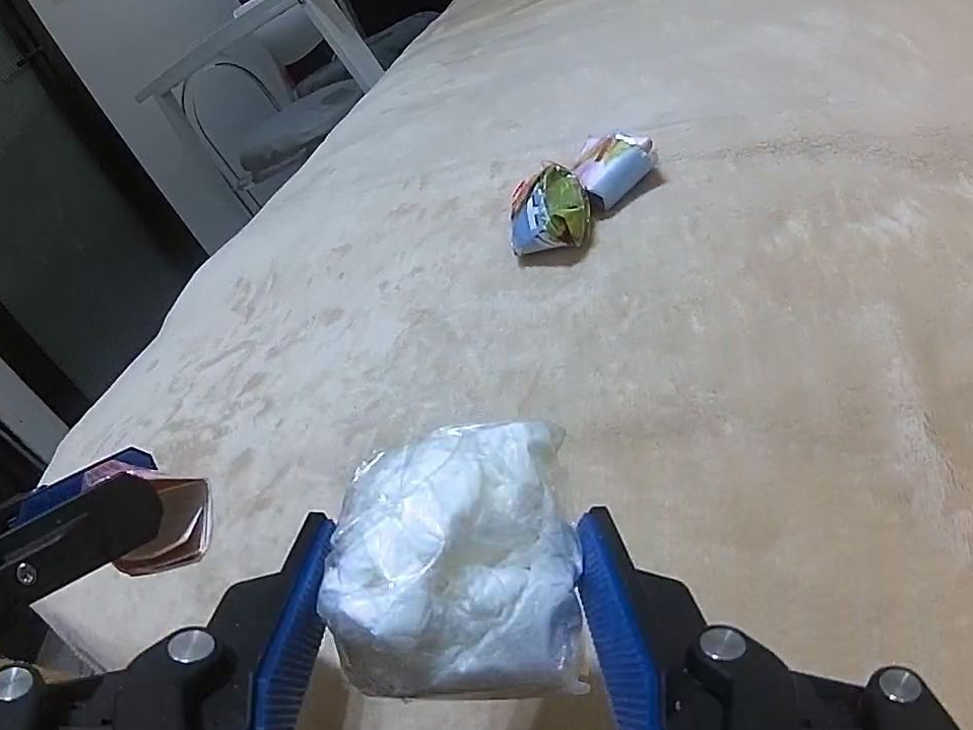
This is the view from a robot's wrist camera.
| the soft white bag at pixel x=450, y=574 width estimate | 4.4 centimetres |
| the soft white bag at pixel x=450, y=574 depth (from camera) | 9.8 centimetres |
